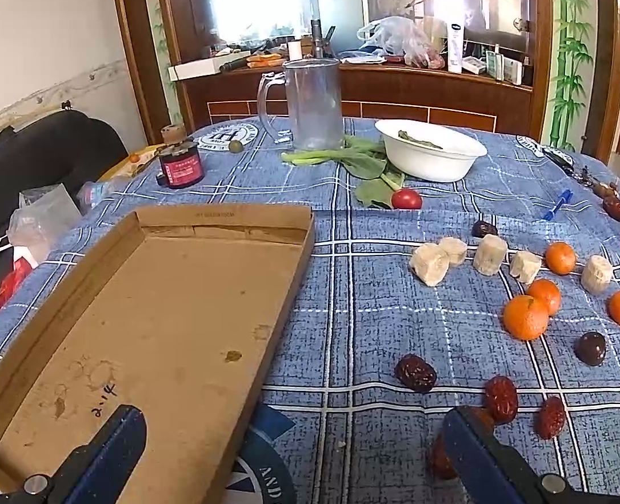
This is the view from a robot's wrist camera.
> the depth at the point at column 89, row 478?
approximately 2.3 inches
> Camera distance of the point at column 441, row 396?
approximately 7.7 inches
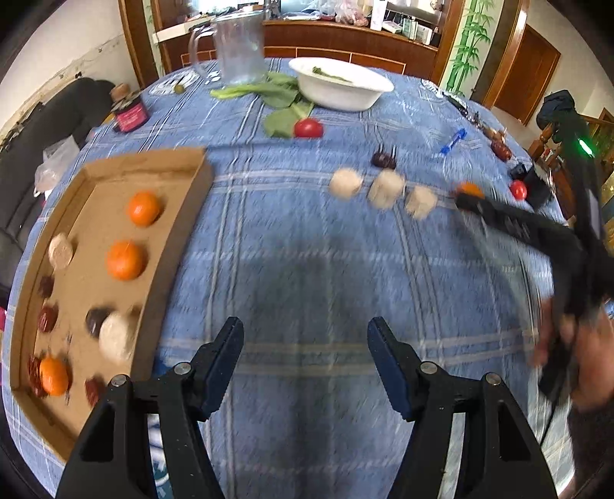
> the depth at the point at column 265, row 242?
approximately 7.2 inches
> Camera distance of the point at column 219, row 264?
approximately 6.8 inches
